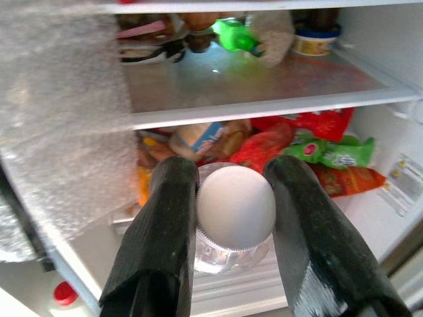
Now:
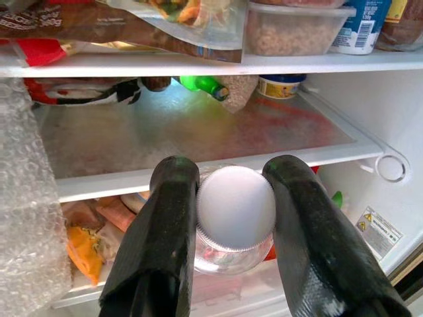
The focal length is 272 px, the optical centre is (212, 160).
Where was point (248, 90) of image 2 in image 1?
[283, 46]
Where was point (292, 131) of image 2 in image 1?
[326, 81]
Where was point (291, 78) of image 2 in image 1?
[326, 34]
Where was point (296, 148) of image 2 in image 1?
[329, 93]
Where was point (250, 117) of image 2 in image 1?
[286, 70]
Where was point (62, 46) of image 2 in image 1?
out of view
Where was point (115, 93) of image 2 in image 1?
[164, 52]
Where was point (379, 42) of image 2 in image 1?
out of view
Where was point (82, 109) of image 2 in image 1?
[137, 67]
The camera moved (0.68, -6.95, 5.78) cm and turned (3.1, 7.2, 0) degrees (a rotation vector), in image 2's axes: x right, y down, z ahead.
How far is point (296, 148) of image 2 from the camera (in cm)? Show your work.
In image 1: (329, 93)
Lens distortion: small
Without the rotation = (329, 93) rotated by (-3.1, -7.2, 0) degrees = (289, 111)
Shift in y = 111 - 148 = -37 px
Pixels from centre = 111 - 160 = -49 px
Depth = (focal length × move down - pixels from centre × move ahead) / shift = (272 × (-6.95) - (-49) × 5.78) / (-37) = (-1890.4 - (-283.22)) / (-37) = -1607.18 / (-37) = 43.4 cm
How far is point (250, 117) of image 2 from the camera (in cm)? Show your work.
In image 1: (286, 70)
Lens distortion: small
Without the rotation = (286, 70) rotated by (-3.1, -7.2, 0) degrees = (249, 88)
Shift in y = 88 - 117 = -29 px
Pixels from centre = 88 - 160 = -72 px
Depth = (focal length × move down - pixels from centre × move ahead) / shift = (272 × (-6.95) - (-72) × 5.78) / (-29) = (-1890.4 - (-416.16)) / (-29) = -1474.24 / (-29) = 50.8 cm
